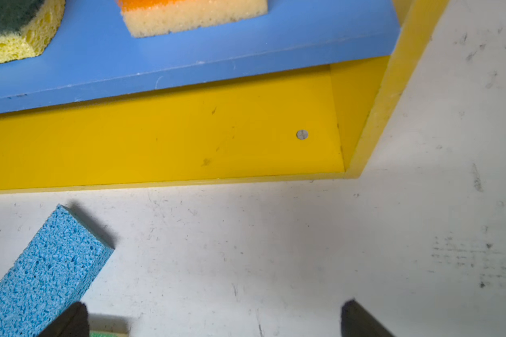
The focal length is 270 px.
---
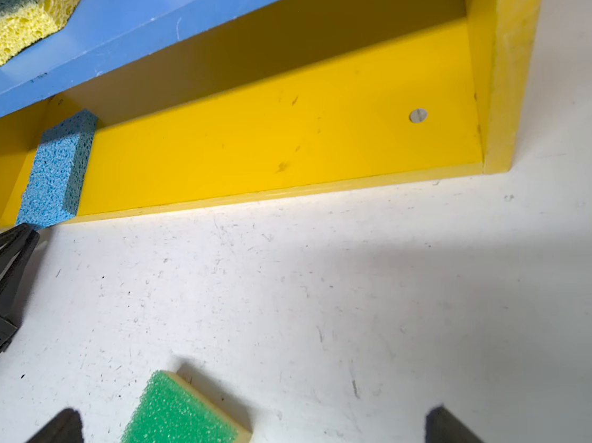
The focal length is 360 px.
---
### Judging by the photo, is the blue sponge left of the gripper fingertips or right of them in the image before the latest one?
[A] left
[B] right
[A] left

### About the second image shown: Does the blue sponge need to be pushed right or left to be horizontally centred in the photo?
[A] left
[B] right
[B] right

